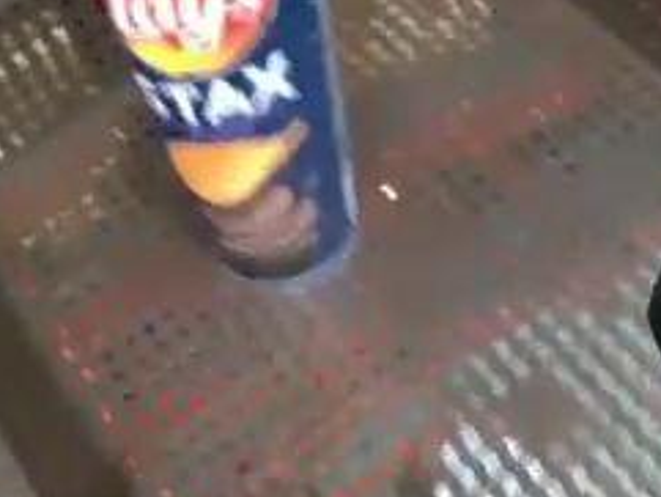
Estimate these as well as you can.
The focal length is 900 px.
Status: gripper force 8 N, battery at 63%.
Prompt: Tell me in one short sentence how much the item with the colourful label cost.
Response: I can't tell its price from the photo.

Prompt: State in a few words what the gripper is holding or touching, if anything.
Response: Nothing that can be seen

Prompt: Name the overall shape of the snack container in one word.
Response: Cylinder

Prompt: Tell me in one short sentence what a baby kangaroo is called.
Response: A baby kangaroo is called a joey.

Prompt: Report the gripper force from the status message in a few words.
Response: 8 N

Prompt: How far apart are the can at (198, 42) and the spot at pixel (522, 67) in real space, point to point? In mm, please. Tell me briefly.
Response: ~227 mm

